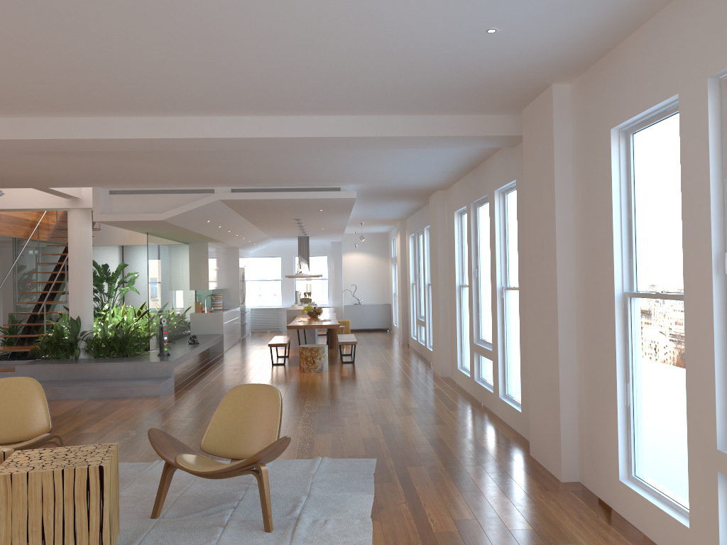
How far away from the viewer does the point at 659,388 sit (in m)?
3.47

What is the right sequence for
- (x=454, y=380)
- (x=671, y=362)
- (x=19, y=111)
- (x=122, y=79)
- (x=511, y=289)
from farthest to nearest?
(x=454, y=380) > (x=511, y=289) > (x=19, y=111) > (x=122, y=79) > (x=671, y=362)

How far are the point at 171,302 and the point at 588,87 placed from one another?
906 cm

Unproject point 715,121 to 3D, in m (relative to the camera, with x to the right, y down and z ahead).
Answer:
(1.59, -0.68, 2.85)

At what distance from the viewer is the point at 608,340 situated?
3.90 m

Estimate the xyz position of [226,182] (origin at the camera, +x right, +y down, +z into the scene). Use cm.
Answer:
(-174, -114, 798)

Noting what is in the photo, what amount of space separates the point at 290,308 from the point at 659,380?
10.9 m

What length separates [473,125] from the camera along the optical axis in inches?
206

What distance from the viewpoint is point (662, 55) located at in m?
3.22

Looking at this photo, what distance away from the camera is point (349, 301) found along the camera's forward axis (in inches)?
697

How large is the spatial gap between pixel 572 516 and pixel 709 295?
1.67 metres

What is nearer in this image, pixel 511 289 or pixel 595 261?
pixel 595 261

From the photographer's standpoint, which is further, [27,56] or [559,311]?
[559,311]

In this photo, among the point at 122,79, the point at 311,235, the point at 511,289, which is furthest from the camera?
the point at 311,235

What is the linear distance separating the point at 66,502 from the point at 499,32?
3371 mm

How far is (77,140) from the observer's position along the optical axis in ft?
16.7

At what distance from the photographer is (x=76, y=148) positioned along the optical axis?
5.42 meters

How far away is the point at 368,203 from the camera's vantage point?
10483 millimetres

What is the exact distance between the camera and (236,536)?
11.7 feet

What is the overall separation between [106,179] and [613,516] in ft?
21.3

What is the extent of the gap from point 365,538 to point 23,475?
5.95 feet

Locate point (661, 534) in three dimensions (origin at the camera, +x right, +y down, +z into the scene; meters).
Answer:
(1.57, 1.39, 3.33)

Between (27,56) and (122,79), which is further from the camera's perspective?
(122,79)
